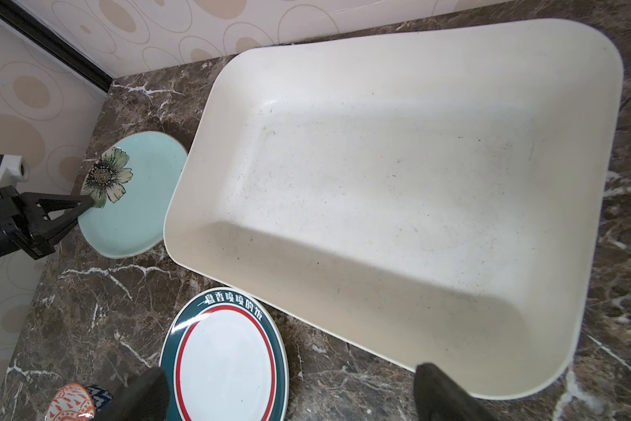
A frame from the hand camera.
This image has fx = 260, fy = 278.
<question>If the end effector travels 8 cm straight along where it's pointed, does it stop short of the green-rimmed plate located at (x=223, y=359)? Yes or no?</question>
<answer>yes</answer>
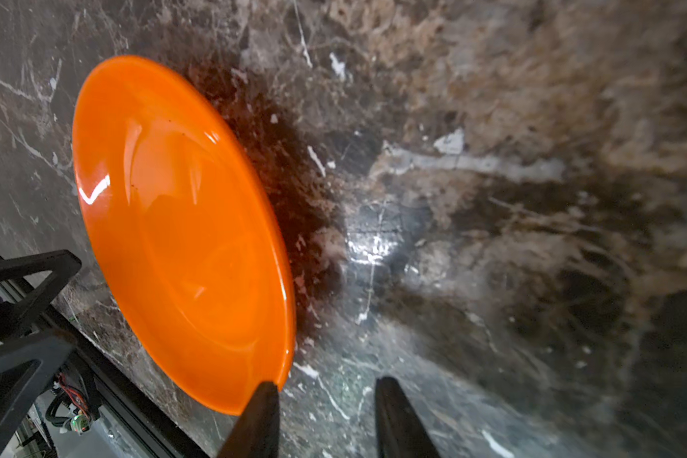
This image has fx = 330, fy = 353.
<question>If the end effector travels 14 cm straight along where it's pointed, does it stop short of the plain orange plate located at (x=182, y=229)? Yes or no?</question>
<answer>no</answer>
